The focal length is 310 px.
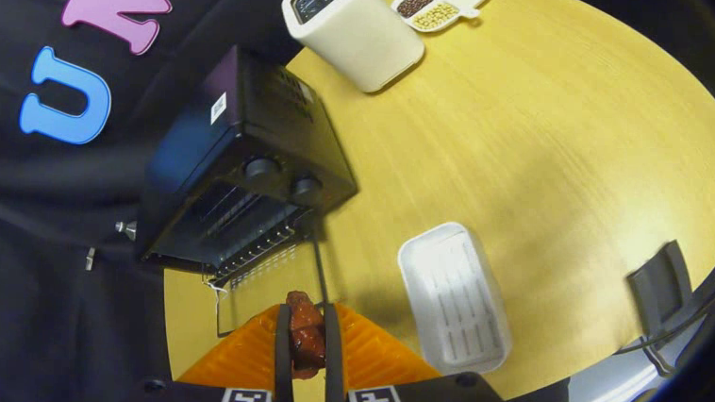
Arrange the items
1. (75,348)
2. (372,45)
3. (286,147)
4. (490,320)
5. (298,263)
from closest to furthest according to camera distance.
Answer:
(490,320)
(286,147)
(372,45)
(298,263)
(75,348)

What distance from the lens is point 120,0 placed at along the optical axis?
0.40 meters

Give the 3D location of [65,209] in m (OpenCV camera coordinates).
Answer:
(-1.061, 0.062, 0.760)

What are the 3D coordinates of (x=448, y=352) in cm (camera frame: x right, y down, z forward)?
(9.3, 16.4, 25.3)

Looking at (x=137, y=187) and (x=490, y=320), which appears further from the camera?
(x=137, y=187)

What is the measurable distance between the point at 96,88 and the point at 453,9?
866 mm

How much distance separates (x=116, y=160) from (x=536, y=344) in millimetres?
1100

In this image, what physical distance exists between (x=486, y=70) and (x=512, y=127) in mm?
98

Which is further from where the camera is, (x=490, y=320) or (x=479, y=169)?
(x=479, y=169)

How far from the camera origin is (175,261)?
1.424ft

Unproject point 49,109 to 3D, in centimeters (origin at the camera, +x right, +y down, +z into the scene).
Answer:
(-86.4, -29.1, 50.7)

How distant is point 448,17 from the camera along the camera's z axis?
36.1 centimetres

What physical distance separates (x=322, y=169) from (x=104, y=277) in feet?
3.38

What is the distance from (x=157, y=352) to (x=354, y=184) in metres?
1.02

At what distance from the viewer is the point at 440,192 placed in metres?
0.33

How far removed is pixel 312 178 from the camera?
1.108 feet

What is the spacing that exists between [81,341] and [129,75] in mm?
1034

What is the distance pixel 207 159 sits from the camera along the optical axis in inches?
11.05

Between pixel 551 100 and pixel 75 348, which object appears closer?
pixel 551 100

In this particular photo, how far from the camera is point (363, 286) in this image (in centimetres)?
36.0

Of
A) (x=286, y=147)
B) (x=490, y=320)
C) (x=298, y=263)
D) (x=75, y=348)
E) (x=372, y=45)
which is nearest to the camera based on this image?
(x=490, y=320)

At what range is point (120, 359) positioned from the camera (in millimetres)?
696

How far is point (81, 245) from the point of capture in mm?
774
